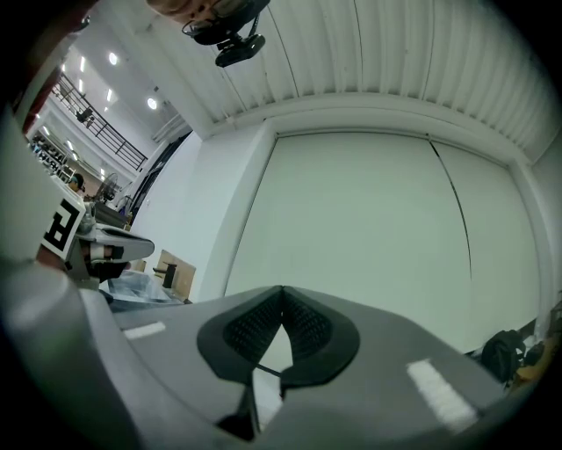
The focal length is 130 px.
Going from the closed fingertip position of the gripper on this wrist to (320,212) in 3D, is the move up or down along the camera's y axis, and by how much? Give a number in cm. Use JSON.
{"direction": "up", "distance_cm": 12.4}

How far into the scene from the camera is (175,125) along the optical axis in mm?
3416

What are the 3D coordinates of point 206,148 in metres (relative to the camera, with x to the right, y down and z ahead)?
(-1.049, -1.014, 1.540)

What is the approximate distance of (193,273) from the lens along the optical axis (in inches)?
29.06

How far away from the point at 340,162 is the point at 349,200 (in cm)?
39.3

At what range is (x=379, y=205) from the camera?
2.530ft

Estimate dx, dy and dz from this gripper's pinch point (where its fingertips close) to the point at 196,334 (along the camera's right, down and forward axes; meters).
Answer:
(-0.033, -0.002, -0.063)

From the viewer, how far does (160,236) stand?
107.4 cm

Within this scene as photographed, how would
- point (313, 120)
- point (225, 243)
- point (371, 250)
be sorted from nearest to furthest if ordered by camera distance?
1. point (371, 250)
2. point (225, 243)
3. point (313, 120)

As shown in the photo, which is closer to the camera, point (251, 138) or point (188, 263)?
point (188, 263)

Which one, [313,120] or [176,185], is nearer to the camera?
[313,120]

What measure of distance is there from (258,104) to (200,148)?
1043mm

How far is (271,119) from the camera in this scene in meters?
1.300

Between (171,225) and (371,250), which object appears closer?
(371,250)

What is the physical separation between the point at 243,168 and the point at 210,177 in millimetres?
404

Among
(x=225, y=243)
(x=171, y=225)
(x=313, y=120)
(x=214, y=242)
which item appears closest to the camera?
(x=214, y=242)

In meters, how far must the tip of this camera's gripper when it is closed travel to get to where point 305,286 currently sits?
0.711

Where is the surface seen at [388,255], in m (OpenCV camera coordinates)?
(0.615, 0.191, 0.642)

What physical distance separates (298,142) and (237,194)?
87.0cm

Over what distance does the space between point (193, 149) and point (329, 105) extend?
2.047m

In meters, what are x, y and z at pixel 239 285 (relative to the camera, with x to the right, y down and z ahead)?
(-0.305, 0.437, 0.850)

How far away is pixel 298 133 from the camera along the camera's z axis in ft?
4.374

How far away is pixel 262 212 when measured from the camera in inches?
40.92

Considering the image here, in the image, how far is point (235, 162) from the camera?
1119 millimetres

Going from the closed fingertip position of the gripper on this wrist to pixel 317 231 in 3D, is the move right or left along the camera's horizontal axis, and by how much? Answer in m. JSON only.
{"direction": "right", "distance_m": 0.229}

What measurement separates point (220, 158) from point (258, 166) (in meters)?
0.466

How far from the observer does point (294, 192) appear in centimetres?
101.9
